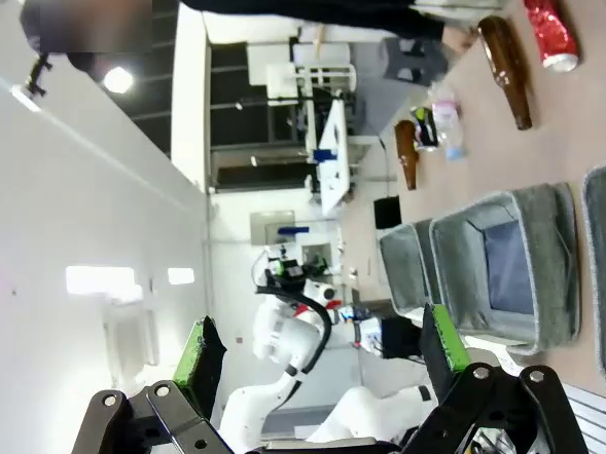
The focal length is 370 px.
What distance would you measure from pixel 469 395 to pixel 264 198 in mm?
5389

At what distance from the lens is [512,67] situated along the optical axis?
45.7cm

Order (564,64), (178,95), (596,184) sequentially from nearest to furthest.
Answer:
(596,184)
(564,64)
(178,95)

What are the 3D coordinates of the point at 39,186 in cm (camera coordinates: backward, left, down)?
(-181.1, 154.9, -24.1)

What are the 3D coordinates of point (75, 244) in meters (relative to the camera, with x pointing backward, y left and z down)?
(-2.168, 1.510, 0.115)

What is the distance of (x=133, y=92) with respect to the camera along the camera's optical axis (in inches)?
197.57

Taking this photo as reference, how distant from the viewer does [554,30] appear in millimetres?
342

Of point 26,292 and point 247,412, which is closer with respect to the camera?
point 247,412

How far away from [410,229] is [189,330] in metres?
4.038

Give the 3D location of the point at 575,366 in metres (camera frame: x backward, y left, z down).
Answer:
(-0.387, -0.370, 0.189)

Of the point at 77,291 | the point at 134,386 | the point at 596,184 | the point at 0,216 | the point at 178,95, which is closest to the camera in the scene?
the point at 596,184

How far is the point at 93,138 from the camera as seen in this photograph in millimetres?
2501

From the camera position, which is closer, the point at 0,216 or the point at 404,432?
the point at 404,432

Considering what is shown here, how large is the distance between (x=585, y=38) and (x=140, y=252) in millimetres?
3467

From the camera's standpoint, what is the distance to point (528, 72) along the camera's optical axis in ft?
1.492

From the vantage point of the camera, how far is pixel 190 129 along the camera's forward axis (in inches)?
199.01

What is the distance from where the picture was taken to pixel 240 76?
5.395 meters

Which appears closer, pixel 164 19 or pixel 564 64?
pixel 564 64

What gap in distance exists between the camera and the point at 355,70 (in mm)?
4318

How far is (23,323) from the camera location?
150.6cm

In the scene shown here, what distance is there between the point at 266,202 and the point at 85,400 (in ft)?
12.735

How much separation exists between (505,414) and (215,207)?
5.489 metres

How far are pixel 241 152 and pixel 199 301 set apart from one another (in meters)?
2.215
